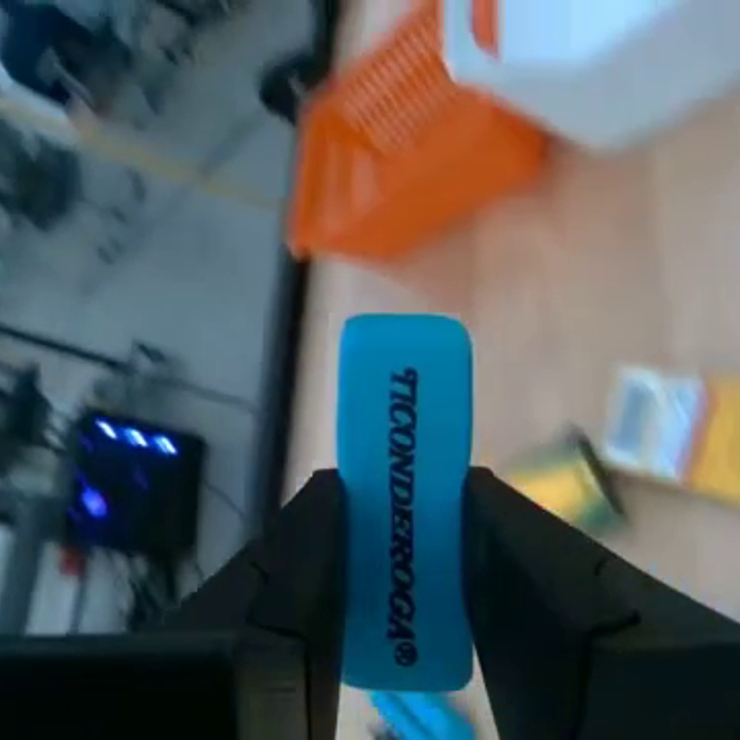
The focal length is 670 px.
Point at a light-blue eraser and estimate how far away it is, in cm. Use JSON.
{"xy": [405, 494], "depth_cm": 10.1}
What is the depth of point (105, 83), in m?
4.597
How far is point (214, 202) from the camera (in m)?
3.367
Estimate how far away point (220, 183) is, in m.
3.357
